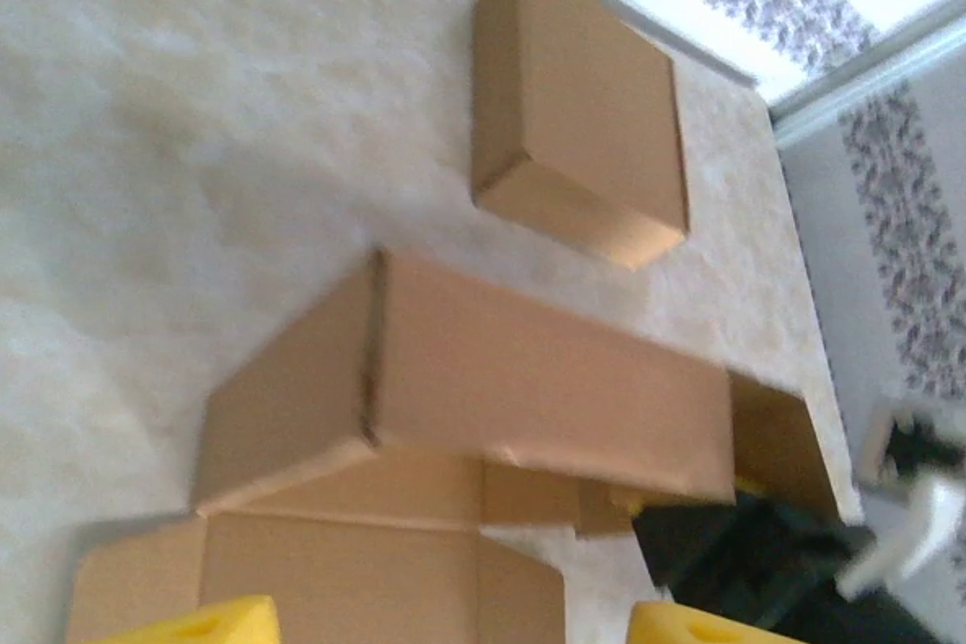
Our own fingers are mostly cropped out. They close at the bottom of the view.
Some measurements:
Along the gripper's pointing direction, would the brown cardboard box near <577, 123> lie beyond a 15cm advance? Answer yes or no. yes
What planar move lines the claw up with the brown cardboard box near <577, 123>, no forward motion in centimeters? right 7.5cm, then up 5.1cm
